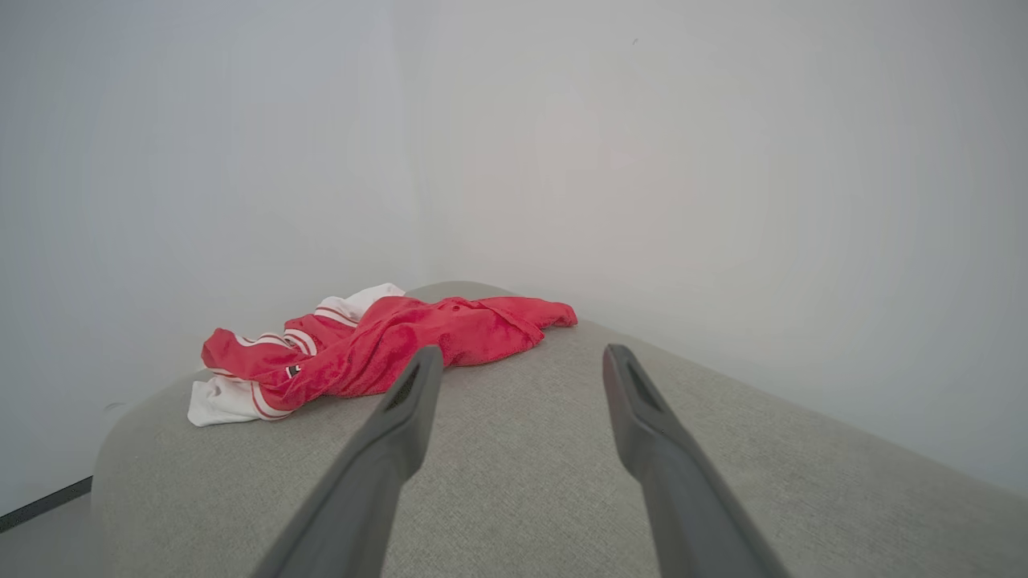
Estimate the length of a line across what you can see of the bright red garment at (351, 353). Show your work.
Real span: about 38.4 cm
Edge pixels: (227, 377), (573, 311)
Apparent span = sqrt((573 - 227)^2 + (377 - 311)^2) = 352 px
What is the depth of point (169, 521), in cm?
29.5
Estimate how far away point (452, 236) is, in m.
0.915
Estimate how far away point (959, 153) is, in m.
0.352
